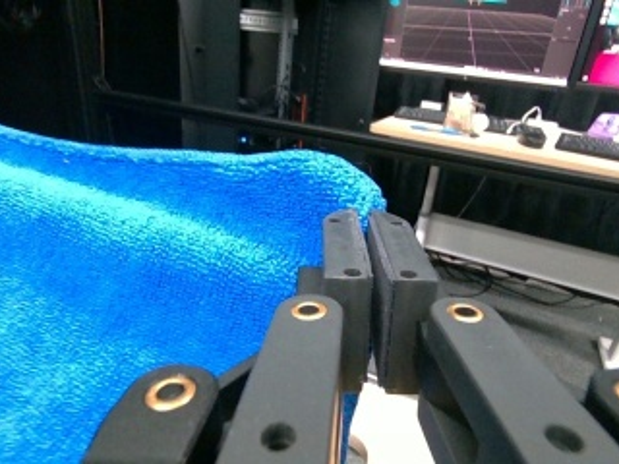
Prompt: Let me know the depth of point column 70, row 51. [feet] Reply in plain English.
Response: The camera is separated from point column 70, row 51 by 4.1 feet.

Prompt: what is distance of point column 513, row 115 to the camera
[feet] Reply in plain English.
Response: The range from the camera to point column 513, row 115 is 5.4 feet.

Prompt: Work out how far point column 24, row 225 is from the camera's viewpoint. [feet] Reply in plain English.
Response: The estimated depth of point column 24, row 225 from the camera is 0.6 feet.

